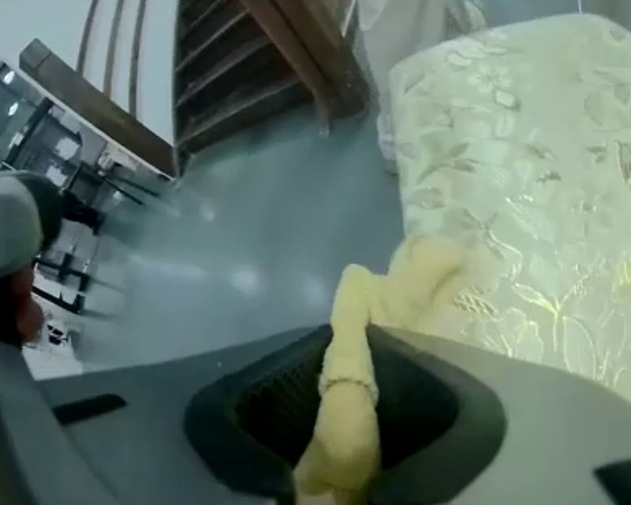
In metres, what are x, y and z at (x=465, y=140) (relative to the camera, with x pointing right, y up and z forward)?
(0.092, 0.068, 0.122)

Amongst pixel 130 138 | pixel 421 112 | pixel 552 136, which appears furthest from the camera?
pixel 130 138

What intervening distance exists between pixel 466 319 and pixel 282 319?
0.69 meters

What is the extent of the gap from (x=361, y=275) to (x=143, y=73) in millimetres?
2112

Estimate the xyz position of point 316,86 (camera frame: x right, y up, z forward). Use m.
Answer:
(-0.012, 0.566, 0.717)

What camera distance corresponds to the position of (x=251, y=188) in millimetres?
1050

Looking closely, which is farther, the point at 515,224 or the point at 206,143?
the point at 206,143

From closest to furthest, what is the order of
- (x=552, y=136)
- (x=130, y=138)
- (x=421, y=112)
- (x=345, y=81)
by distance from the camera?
(x=552, y=136), (x=421, y=112), (x=345, y=81), (x=130, y=138)

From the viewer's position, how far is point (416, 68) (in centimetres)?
16.4

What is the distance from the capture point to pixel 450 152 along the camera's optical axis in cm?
12.6

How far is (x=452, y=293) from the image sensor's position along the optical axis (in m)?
0.12

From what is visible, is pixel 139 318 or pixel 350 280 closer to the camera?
pixel 350 280

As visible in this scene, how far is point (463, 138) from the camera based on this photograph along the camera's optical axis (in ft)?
0.40

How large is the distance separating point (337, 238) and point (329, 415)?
638 mm

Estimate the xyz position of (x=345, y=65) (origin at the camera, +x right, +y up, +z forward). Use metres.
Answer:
(0.081, 0.594, 0.632)

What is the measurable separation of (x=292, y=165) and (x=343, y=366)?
3.049 feet

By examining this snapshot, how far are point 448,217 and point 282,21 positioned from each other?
2.483ft

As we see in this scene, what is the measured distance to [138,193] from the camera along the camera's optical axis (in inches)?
73.81

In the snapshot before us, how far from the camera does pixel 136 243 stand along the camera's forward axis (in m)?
1.83

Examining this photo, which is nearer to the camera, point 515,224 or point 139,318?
point 515,224

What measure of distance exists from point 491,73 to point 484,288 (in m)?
0.16

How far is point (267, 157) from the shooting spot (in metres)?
1.05

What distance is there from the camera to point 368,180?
2.306 ft
